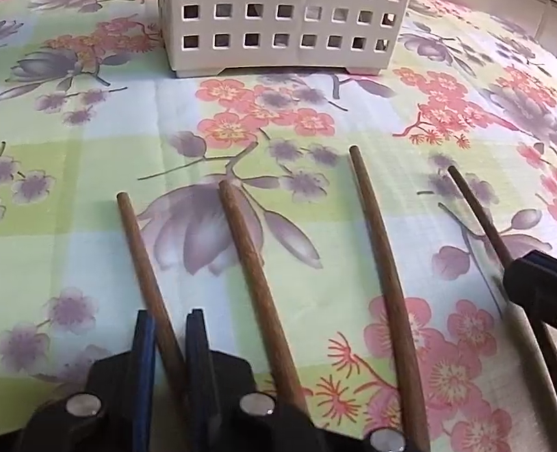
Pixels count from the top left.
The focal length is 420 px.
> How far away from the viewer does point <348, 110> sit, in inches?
9.0 in, roughly.
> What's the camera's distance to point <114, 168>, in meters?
Roughly 0.170 m.
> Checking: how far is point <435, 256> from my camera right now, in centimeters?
17.1 cm, roughly.
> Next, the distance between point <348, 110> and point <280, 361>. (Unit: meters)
0.150 m
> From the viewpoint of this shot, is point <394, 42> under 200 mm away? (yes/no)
No.
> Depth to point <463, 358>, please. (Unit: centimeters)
Approximately 14.3 cm.
